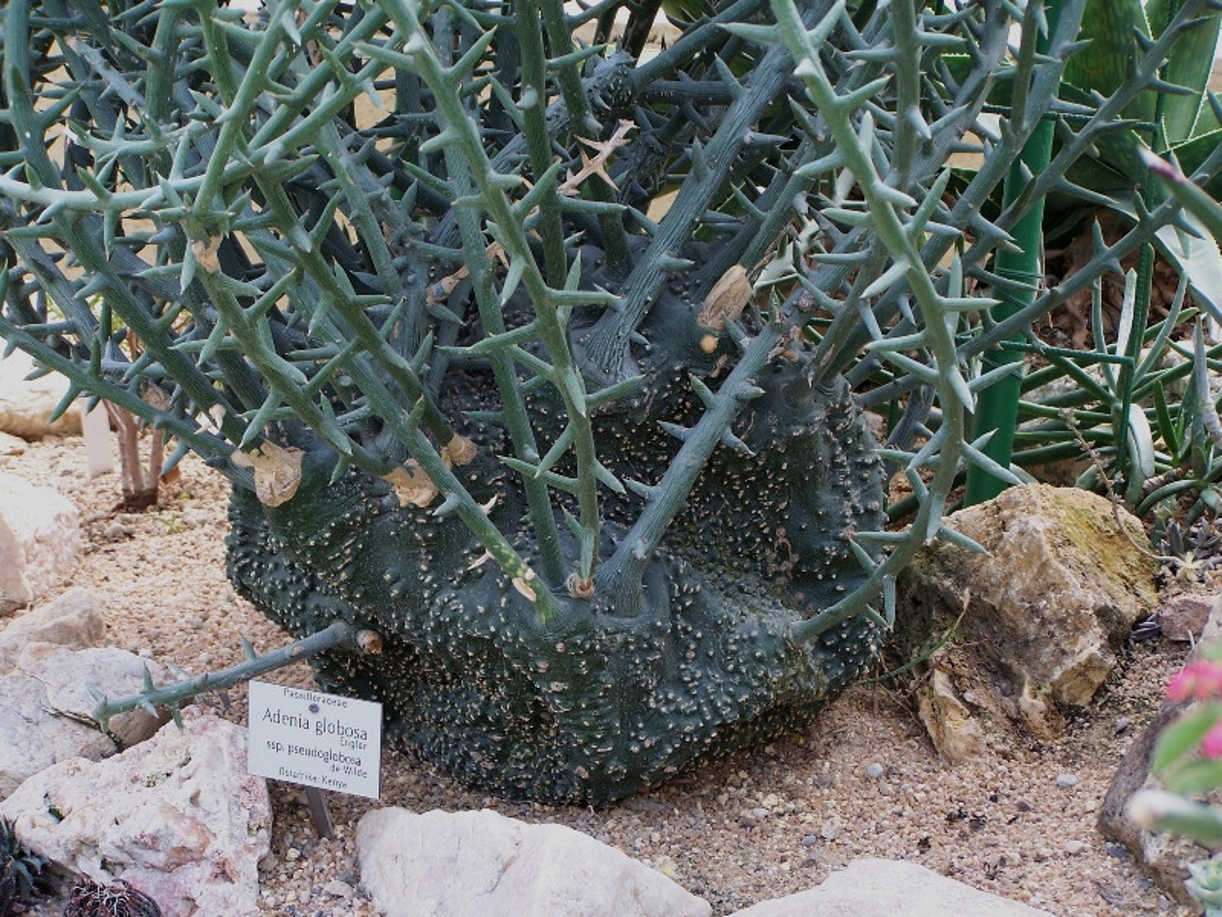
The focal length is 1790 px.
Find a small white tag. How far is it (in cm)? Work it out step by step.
Pixel: (315, 738)
Edges: (251, 716), (381, 761)
Size in the image = sqrt((381 - 251)^2 + (761 - 716)^2) = 138 px
True size: about 10.9 cm
Depth = focal length * true size / size in the image = 1790 * 10.9 / 138 = 141.4 cm
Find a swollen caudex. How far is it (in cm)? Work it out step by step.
Pixel: (596, 651)
Edges: (275, 619), (880, 523)
Size in the image = sqrt((880 - 275)^2 + (619 - 523)^2) = 613 px
True size: about 49.9 cm
Depth = focal length * true size / size in the image = 1790 * 49.9 / 613 = 145.7 cm
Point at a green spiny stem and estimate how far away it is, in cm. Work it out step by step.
Pixel: (500, 355)
Edges: (445, 20), (550, 584)
Size in the image = sqrt((550 - 445)^2 + (584 - 20)^2) = 574 px
True size: about 41.9 cm
Depth = focal length * true size / size in the image = 1790 * 41.9 / 574 = 130.7 cm
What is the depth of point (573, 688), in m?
1.390
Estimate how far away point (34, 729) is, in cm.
151.7
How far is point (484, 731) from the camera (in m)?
1.486
